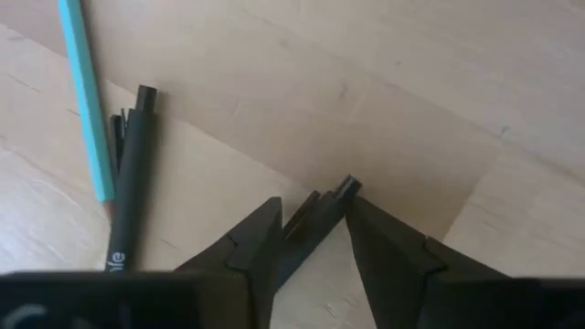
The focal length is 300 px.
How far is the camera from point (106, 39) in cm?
9.6

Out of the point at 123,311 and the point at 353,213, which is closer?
the point at 123,311

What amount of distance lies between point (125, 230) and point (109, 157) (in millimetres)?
25

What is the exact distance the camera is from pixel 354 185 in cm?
9.3

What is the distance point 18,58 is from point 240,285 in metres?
0.113

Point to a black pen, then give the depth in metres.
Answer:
(315, 212), 0.092 metres

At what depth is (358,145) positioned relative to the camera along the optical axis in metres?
0.092

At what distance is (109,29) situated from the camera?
96 millimetres

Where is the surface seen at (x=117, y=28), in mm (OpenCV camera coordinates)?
(-57, -44, 95)

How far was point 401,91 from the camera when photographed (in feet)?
0.290

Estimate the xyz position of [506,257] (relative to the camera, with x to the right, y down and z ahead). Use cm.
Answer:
(6.7, 2.9, 9.1)

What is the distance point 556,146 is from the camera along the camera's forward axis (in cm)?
8.6

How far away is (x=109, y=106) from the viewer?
96 millimetres

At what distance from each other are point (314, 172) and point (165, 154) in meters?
0.049

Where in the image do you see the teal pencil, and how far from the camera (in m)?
(84, 100), 0.094 m

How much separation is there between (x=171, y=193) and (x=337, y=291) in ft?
0.207

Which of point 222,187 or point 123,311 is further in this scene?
point 222,187

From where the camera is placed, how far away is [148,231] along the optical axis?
0.099 metres
